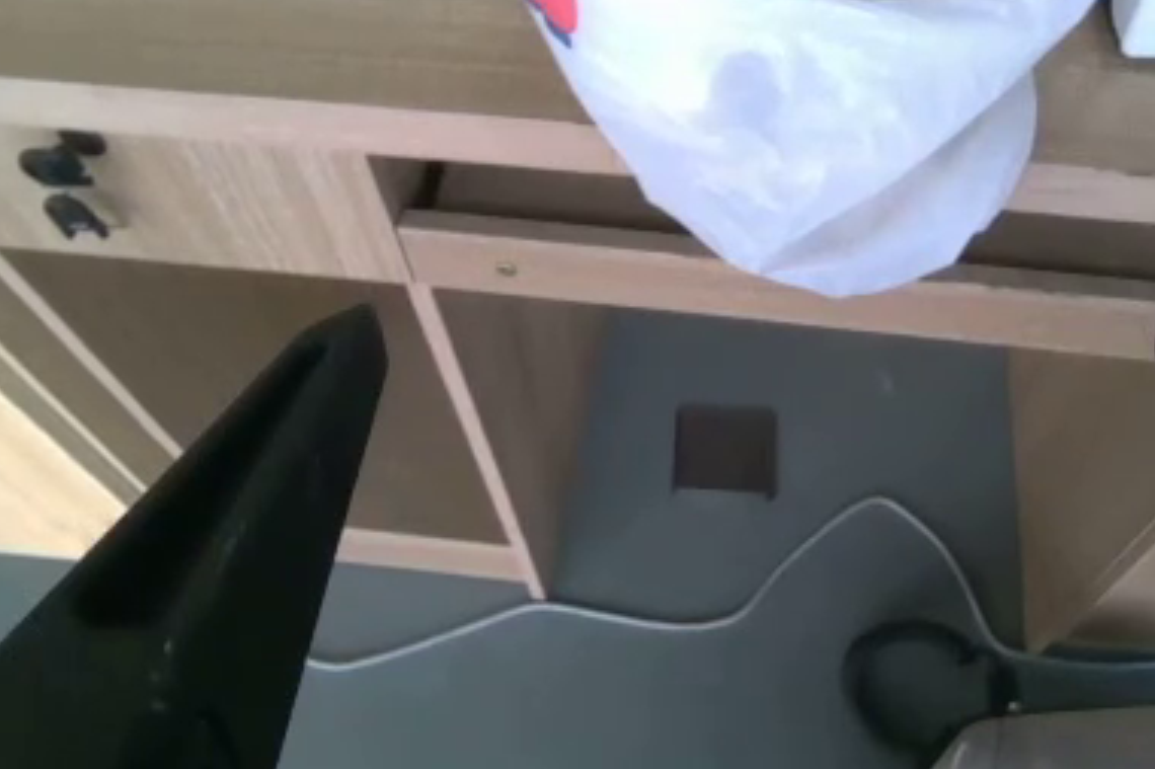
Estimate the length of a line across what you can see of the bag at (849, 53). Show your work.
True size ≈ 19.5 cm
Opposite edges: (551, 53), (1047, 53)
Apparent size = 1047 − 551 = 496 px
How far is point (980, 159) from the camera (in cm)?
38.9
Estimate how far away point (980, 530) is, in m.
1.074
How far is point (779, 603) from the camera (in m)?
1.035
